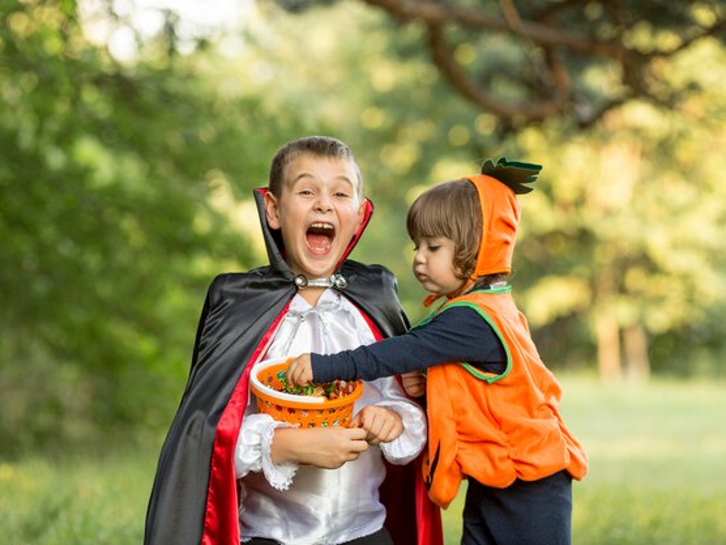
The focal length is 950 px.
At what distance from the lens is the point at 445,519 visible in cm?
563

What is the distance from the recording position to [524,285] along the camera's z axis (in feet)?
80.9

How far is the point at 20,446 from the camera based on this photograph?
8.98 meters

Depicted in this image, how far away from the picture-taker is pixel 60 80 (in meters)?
6.35

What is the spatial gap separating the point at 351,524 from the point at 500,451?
0.57 metres

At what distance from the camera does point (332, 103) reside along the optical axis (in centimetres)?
3193

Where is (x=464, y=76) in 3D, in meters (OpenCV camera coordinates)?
(0.86, -1.66, 8.07)

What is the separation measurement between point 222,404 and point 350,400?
0.45 metres

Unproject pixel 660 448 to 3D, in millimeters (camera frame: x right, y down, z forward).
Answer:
(3677, 2182, 11789)

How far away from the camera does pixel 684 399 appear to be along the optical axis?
16.8 metres

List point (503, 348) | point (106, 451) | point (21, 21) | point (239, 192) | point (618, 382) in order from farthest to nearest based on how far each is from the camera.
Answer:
point (618, 382) → point (106, 451) → point (239, 192) → point (21, 21) → point (503, 348)

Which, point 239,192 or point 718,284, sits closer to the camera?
point 239,192

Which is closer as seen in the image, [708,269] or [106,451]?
[106,451]

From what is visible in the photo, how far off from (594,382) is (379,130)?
985cm

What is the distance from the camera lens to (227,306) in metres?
3.20

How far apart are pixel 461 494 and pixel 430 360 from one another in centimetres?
479

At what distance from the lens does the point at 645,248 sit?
23.0 m

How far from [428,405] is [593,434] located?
10.6 m

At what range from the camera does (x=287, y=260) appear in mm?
3347

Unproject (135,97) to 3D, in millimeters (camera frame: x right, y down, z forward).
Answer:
(-1733, -1331, 7194)

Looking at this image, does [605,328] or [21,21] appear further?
[605,328]

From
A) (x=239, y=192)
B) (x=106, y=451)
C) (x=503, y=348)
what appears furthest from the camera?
(x=106, y=451)

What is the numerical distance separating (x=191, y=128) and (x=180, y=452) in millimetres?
4535
